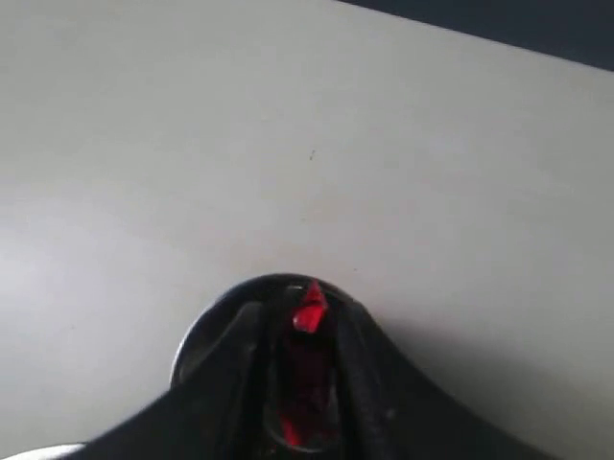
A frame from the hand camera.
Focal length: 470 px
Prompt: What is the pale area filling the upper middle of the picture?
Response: It is a plain, light-coloured surface, probably a tabletop.

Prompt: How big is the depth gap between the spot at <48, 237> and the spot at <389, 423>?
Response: 19.0 centimetres more distance.

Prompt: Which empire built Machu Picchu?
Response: The Inca Empire built Machu Picchu.

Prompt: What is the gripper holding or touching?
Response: Possibly a red object; it's unclear

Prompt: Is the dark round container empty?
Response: No, there seems to be something red in or over it.

